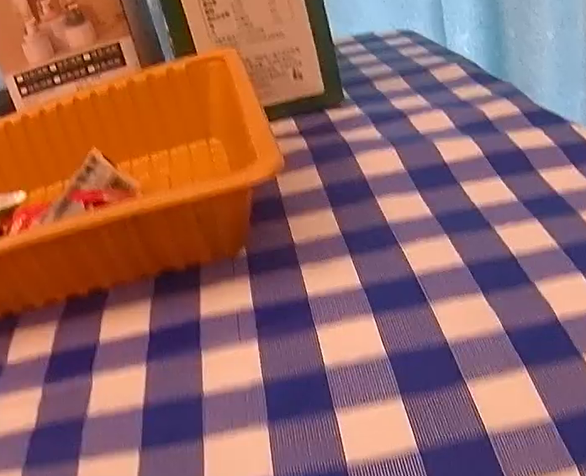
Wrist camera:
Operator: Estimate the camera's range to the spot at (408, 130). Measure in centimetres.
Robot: approx. 46.9 cm
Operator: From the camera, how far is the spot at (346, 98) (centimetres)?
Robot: approx. 55.5 cm
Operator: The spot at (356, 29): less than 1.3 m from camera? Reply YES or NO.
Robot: YES
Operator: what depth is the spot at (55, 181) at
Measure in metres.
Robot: approx. 0.491 m
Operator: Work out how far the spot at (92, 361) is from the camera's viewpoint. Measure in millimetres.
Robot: approx. 305 mm
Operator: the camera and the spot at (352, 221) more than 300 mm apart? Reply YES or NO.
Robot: YES
